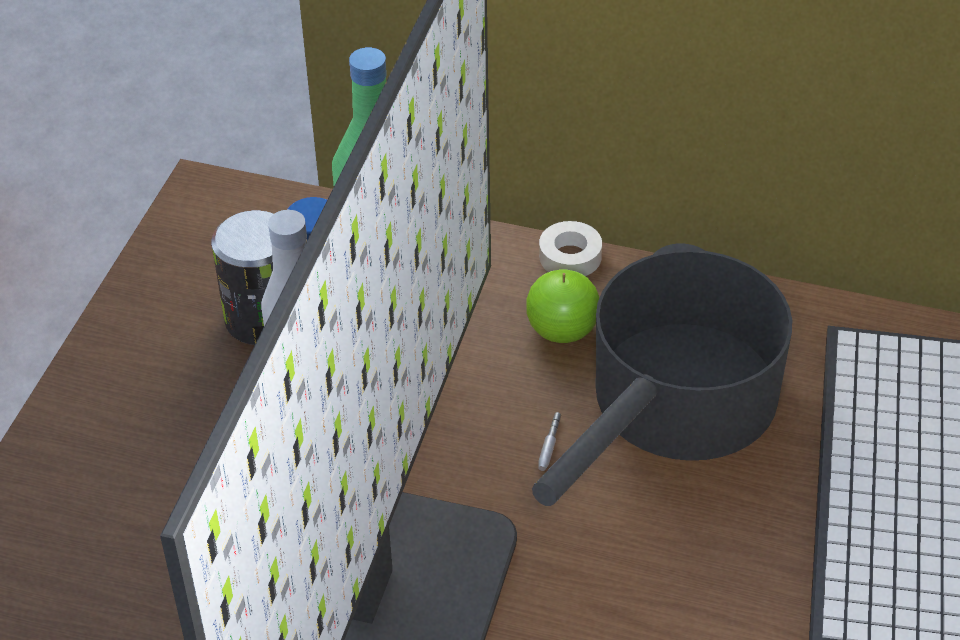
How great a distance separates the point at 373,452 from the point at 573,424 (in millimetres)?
340

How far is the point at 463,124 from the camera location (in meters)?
1.426

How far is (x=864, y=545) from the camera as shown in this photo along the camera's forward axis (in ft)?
4.992

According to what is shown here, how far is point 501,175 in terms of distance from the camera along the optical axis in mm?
2278

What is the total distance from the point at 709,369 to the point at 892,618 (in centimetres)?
30.7

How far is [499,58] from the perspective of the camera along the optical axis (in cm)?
214.7

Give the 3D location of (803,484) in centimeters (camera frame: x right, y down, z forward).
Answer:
(28.0, 14.2, 158.8)

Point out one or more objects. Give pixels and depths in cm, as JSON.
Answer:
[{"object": "keyboard", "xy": [888, 489], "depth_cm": 156.1}]

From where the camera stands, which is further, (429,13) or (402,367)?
(402,367)

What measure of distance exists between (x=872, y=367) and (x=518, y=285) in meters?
0.342

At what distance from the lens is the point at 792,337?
1.709m

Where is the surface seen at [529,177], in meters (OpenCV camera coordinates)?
(0.061, -0.176, 2.266)

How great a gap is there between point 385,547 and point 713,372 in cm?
37.5

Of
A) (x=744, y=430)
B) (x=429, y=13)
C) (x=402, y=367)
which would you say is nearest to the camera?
(x=429, y=13)

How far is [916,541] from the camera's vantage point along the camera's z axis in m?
1.523

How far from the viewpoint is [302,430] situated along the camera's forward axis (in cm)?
115.2

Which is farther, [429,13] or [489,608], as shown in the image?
[489,608]

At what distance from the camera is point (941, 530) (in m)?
1.534
